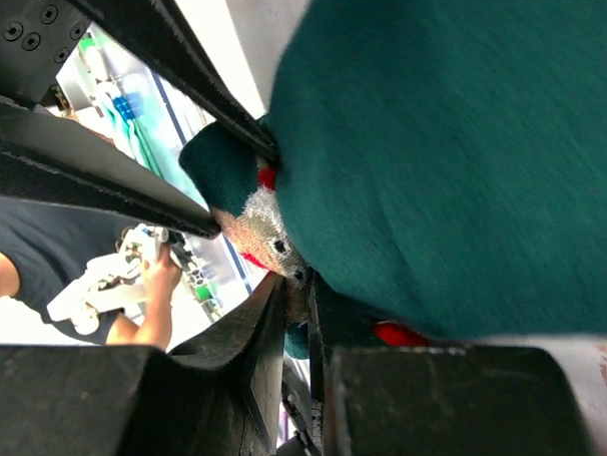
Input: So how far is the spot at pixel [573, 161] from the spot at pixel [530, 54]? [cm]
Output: 1.8cm.
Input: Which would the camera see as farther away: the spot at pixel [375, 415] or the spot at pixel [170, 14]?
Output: The spot at pixel [170, 14].
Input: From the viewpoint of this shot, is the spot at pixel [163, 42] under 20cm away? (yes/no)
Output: Yes.
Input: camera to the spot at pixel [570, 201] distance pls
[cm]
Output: 6.3cm.
